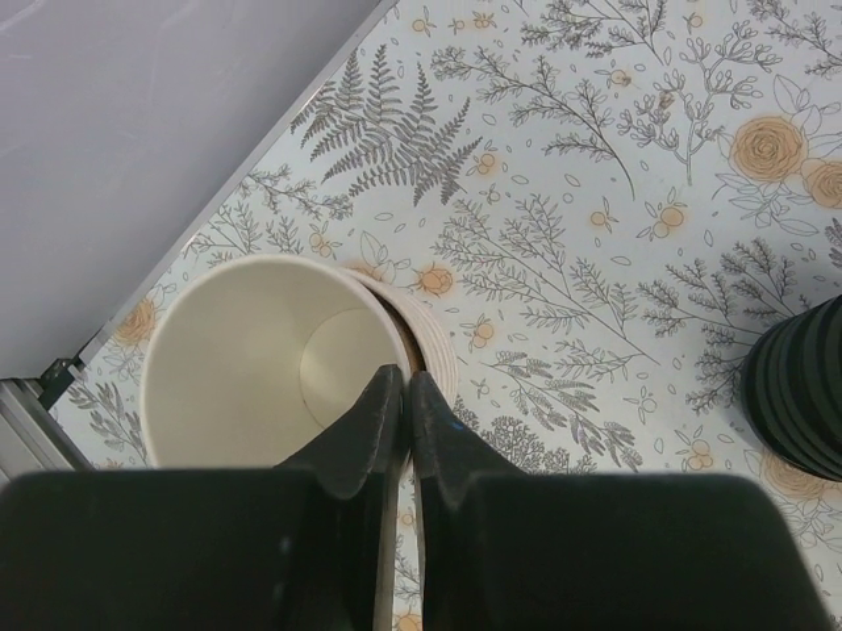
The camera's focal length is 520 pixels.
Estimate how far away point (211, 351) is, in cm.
18.0
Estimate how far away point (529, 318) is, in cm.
32.1
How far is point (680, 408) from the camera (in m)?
0.301
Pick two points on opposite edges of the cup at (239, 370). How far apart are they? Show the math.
Physical size ≈ 8.3 cm
Edges: (144, 434), (365, 287)
Size in pixels = √((365 - 144)² + (434 - 287)²) = 265 px
